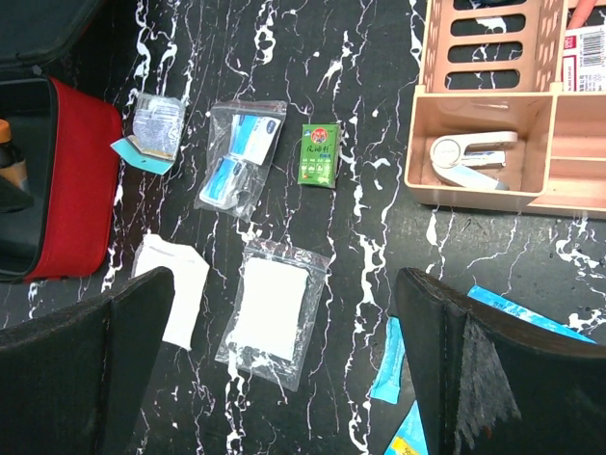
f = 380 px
depth margin the spot at (232, 66) over the spot at (552, 299) ... 13cm
far object the spot at (445, 389) vs the spot at (368, 95) ... The spot at (368, 95)
the spot at (128, 381) z distance from camera ... 11cm
the spot at (251, 271) vs the spot at (118, 167) closest ... The spot at (251, 271)
the spot at (118, 167) to the spot at (445, 389) dist ... 47cm
